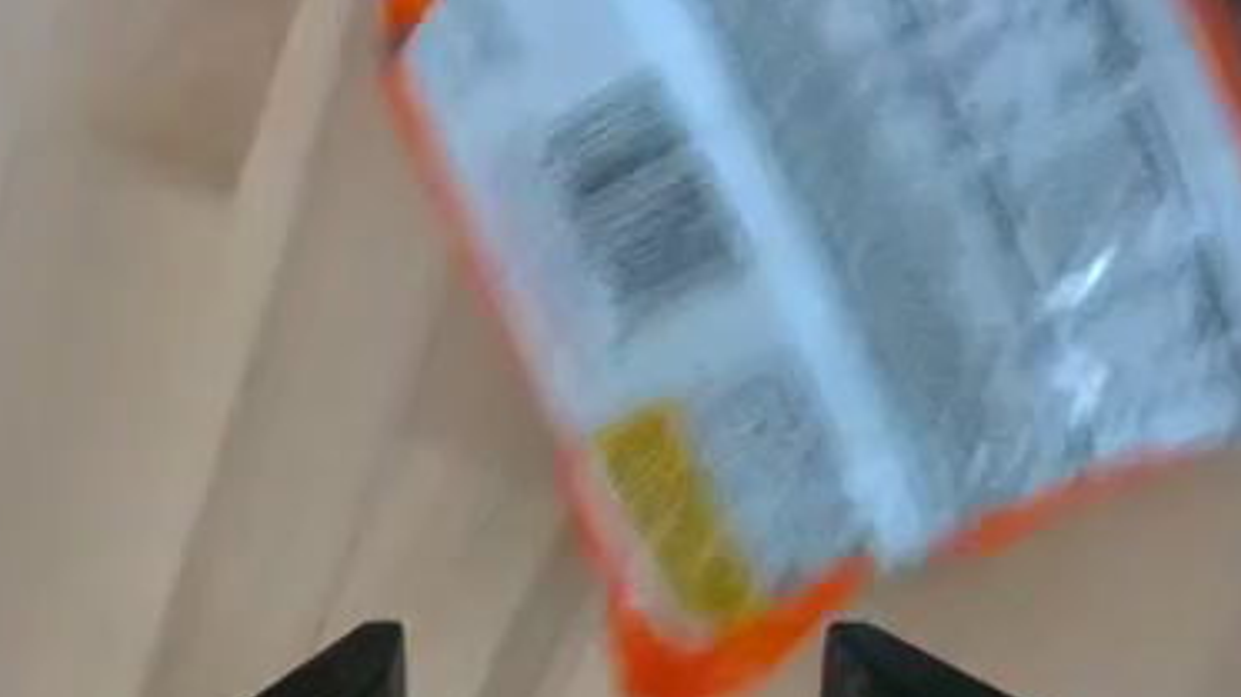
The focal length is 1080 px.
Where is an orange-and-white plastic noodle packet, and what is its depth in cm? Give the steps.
Position in the image: (839, 128)
Endpoints: (514, 337), (1225, 23)
Size in pixels = sqrt((1225 - 514)^2 + (337 - 23)^2) = 777 px
True size: about 10.5 cm
Depth = focal length * true size / size in pixels = 1080 * 10.5 / 777 = 14.6 cm
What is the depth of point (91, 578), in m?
0.233
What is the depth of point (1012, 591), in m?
0.186
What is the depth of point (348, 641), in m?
0.101
